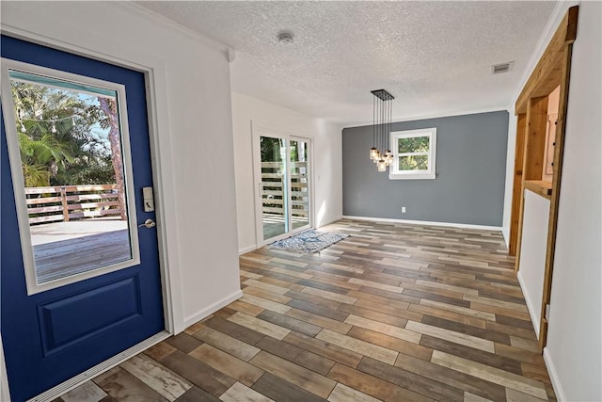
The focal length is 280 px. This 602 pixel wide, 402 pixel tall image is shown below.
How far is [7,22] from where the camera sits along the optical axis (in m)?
1.40

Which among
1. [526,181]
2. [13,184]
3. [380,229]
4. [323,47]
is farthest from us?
[380,229]

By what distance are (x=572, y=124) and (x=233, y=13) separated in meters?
2.24

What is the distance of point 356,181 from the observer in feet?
23.1

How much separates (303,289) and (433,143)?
457 cm

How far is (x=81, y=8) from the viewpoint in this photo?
65.7 inches

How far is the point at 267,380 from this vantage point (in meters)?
1.78

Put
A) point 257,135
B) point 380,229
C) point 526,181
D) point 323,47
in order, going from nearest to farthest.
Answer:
point 323,47 < point 526,181 < point 257,135 < point 380,229

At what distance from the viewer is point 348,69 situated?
3084 mm

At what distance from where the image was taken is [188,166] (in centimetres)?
231

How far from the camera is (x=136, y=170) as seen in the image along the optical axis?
206 centimetres

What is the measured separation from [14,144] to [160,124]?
0.81 meters

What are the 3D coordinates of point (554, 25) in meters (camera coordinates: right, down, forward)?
(1.86, -1.28, 2.07)

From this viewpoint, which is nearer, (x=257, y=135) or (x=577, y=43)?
(x=577, y=43)

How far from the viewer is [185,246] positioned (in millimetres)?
2326

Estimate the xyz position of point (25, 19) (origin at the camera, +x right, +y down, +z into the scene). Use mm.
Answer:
(-1422, -938, 1461)

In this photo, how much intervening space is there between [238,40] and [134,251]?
1.90 metres

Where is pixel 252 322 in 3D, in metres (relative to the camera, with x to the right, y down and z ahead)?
(-0.42, 1.05, 2.45)

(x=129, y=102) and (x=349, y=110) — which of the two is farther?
(x=349, y=110)

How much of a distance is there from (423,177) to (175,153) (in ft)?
17.7

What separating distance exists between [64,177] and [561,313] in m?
3.08

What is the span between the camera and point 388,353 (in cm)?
201

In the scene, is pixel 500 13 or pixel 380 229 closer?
pixel 500 13
